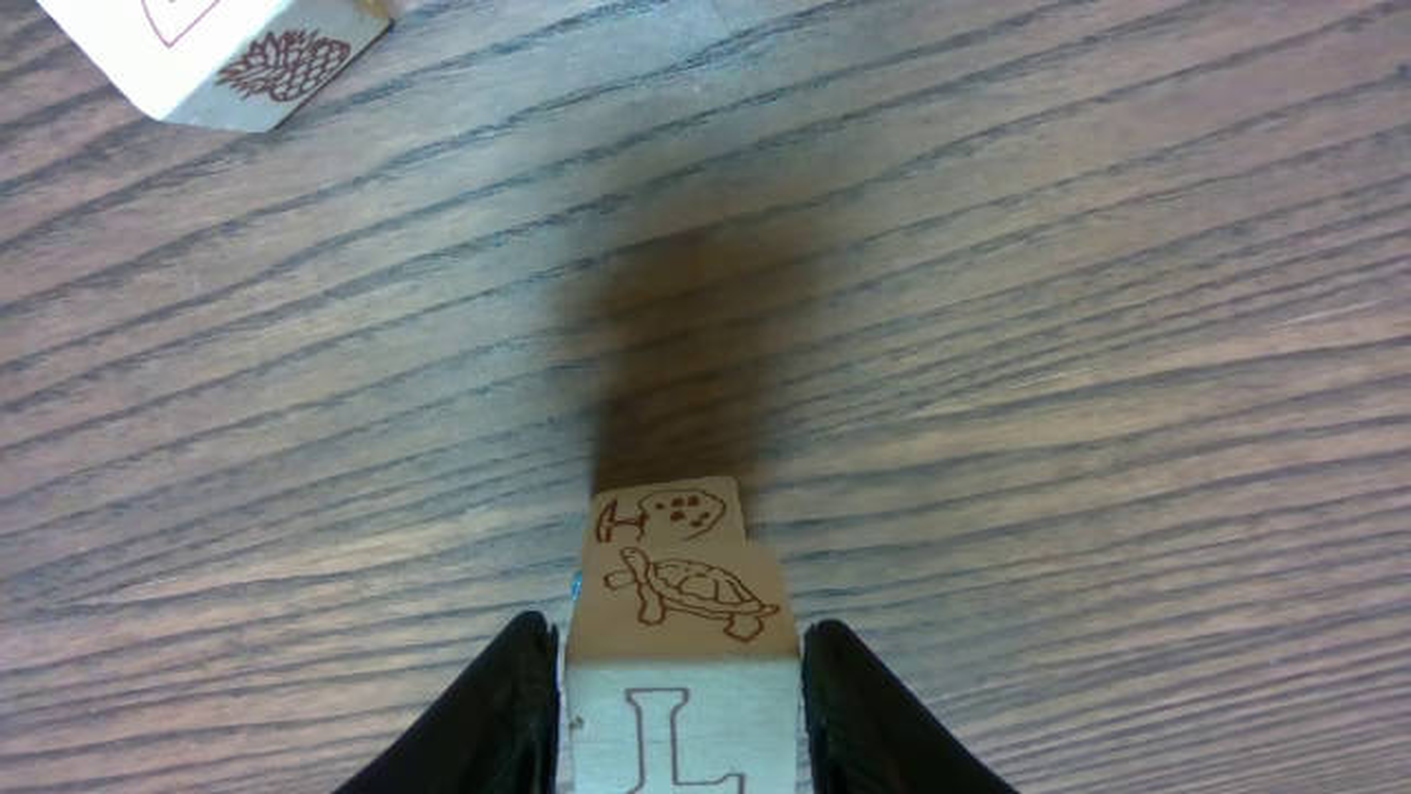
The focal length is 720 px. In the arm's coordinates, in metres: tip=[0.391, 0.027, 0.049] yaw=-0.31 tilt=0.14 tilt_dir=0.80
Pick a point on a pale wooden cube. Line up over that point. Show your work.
Pale wooden cube: pixel (684, 638)
Going straight down, the gripper lands at: (697, 656)
Offset right in the image ~ -0.002 m
Offset up in the image ~ 0.006 m
Image right, in the arm's axes = (cos(yaw), sin(yaw)) = (cos(-0.31), sin(-0.31)) = (0.952, -0.305)
Image up, in the arm's axes = (-sin(yaw), cos(yaw)) = (0.305, 0.952)
Move = offset right * image right + offset up * image up = -0.002 * (0.952, -0.305) + 0.006 * (0.305, 0.952) = (0.000, 0.006) m
New position = tip + move = (0.391, 0.027) + (0.000, 0.006) = (0.391, 0.033) m
Distance to move = sqrt(0.000**2 + 0.006**2) = 0.006 m
Lined up already (within 0.02 m)? 0.006 < 0.02, so yes
